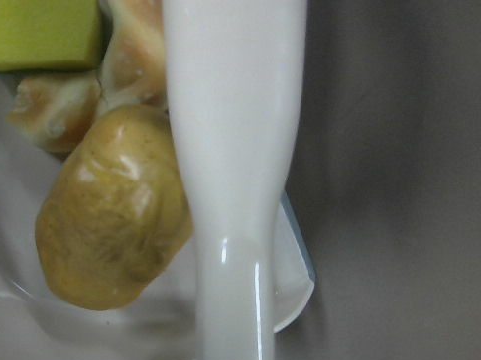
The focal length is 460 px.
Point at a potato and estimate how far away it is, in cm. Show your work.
Location: (112, 223)
Endpoints: (63, 167), (174, 253)
Span in the image = sqrt((174 - 63)**2 + (253 - 167)**2) = 140 px
Actual span ~ 4.9 cm
Distance = focal length * actual span / span in the image = 460 * 4.9 / 140 = 16.1 cm
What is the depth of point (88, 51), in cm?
16.6
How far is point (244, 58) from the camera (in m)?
0.125
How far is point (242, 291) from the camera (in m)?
0.129
